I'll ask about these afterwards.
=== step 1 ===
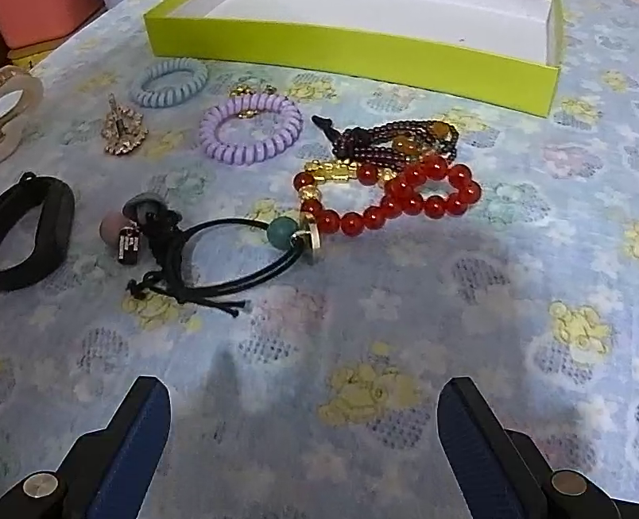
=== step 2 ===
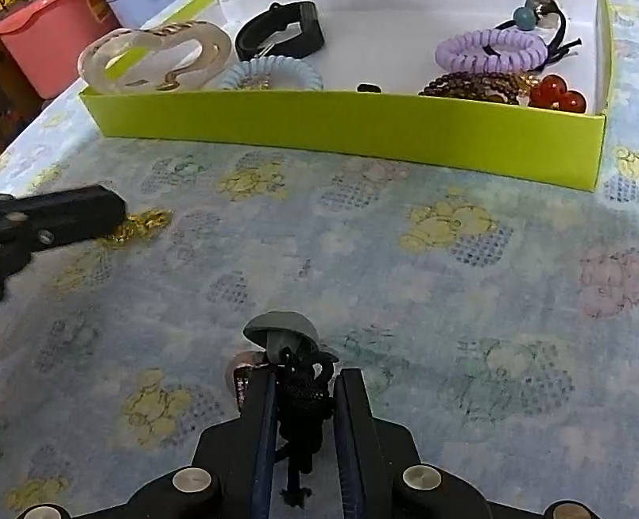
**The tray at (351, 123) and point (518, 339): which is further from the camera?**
tray at (351, 123)

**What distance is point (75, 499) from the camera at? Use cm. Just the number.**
12.9

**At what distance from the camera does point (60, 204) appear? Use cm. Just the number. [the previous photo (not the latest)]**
20.8

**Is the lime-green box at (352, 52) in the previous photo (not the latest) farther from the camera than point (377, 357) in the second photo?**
Yep

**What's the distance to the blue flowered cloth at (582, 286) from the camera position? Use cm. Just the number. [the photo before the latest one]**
17.9

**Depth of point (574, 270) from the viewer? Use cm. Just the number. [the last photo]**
13.9

